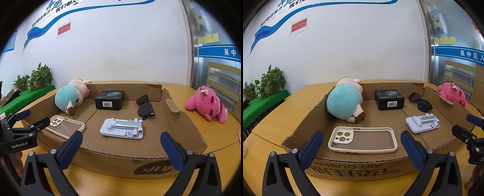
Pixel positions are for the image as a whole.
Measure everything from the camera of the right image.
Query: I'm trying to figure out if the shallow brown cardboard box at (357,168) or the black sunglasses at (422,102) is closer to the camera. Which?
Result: shallow brown cardboard box
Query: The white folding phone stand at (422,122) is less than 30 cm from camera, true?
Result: yes
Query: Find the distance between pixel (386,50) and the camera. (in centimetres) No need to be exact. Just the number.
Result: 76
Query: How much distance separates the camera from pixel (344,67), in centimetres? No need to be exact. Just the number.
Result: 82
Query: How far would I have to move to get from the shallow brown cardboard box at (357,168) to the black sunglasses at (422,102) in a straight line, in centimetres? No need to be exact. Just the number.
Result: 34
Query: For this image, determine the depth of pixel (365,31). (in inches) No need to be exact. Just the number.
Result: 26
